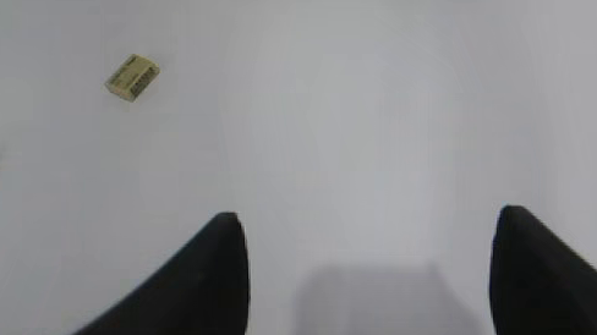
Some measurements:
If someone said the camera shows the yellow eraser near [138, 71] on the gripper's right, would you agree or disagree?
disagree
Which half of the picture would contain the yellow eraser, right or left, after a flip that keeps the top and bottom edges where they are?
right
